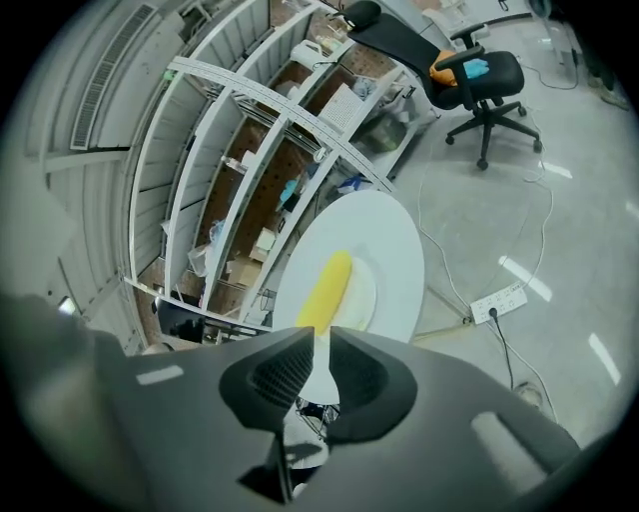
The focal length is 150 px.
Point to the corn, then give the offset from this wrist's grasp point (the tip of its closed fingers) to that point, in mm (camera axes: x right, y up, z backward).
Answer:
[328, 285], offset (18, 5, -120)

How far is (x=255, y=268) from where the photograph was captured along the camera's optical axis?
4.110 ft

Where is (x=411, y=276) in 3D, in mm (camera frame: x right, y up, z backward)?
(106, -26, -161)

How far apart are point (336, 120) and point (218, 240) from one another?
1205mm

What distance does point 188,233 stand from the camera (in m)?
1.20

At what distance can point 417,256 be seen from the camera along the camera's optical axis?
162 mm

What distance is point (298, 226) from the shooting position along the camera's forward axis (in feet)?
5.38

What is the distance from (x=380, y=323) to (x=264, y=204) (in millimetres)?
1631

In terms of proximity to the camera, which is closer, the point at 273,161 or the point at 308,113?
the point at 308,113

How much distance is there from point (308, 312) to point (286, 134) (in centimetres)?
156.2

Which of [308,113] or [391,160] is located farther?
[391,160]

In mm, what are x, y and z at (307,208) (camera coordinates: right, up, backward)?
(-156, 483, -1553)

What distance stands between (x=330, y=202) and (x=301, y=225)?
42.1cm

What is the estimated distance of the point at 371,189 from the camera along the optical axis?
1093 mm

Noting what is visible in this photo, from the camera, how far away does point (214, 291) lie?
183.7cm

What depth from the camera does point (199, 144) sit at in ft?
2.12

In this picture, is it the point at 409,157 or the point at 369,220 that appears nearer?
the point at 369,220

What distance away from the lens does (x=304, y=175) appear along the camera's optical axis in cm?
114.2
